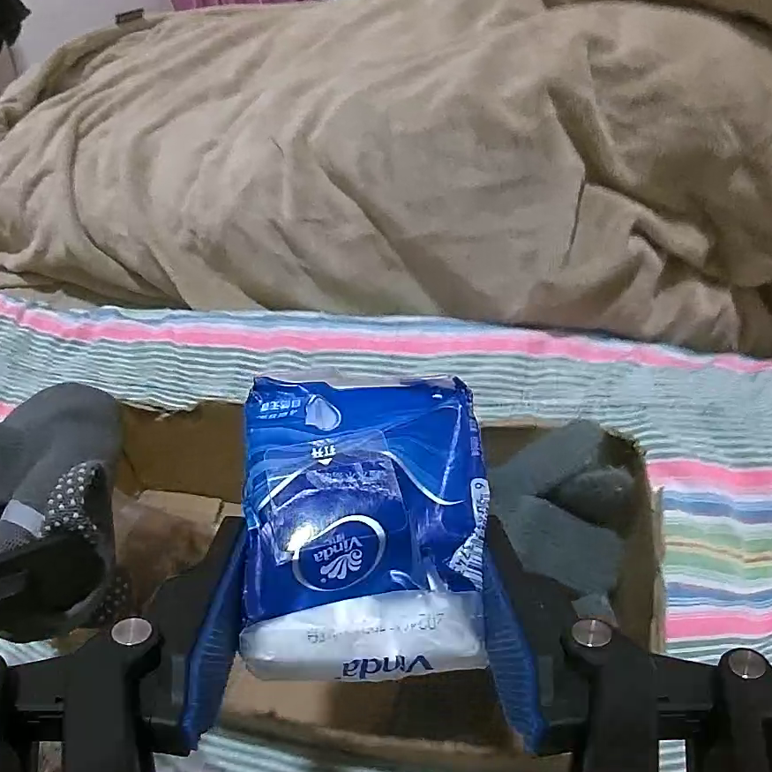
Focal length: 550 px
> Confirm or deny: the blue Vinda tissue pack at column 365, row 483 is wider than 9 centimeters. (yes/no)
No
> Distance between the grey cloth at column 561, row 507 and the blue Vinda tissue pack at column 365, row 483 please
Taking depth into account, the grey cloth at column 561, row 507 and the blue Vinda tissue pack at column 365, row 483 are 10.8 centimeters apart.
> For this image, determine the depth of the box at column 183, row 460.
The box at column 183, row 460 is at a depth of 26.4 centimeters.
